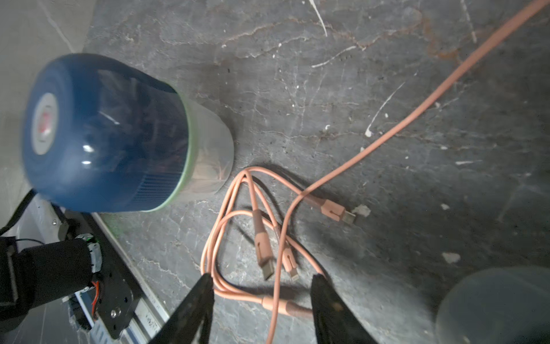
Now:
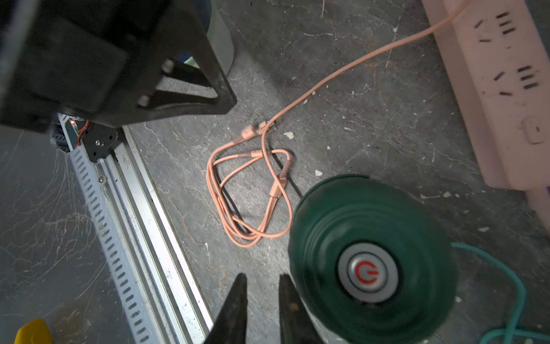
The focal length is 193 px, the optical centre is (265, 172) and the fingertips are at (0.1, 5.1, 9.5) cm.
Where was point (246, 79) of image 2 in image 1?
[260, 158]
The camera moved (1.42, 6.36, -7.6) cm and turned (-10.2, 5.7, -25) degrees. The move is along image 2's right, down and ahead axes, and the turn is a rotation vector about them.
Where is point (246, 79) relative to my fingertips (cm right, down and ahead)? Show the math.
Same point in image 1: (260, 158)
Lens distortion: small, but non-square pixels can throw off triangulation
Depth ~ 23.8 cm
Right of the camera ~ -2.3 cm
Down from the camera ~ -10.7 cm
From the fingertips = (right, down, depth) - fingertips = (-2.3, -10.7, 23.8) - (0.1, 5.1, 9.5) = (-2.4, -15.8, 14.3) cm
Between the fingers? no
